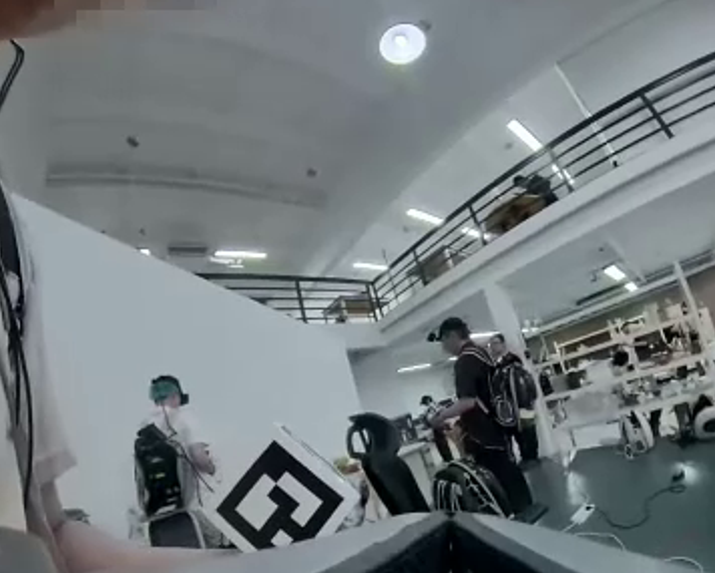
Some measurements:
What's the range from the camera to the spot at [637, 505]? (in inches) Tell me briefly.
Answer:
In this image, the depth of the spot at [637, 505] is roughly 40.0 inches.
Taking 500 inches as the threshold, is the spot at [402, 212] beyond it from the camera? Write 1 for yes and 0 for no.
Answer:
0
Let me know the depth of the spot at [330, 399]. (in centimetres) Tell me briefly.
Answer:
The depth of the spot at [330, 399] is 281.3 centimetres.
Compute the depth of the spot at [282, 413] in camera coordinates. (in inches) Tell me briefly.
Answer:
From the lens, the spot at [282, 413] is about 96.8 inches away.
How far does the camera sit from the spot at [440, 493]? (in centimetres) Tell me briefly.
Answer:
The spot at [440, 493] appears at a camera distance of 98.3 centimetres.
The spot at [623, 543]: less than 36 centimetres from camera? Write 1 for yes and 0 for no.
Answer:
0
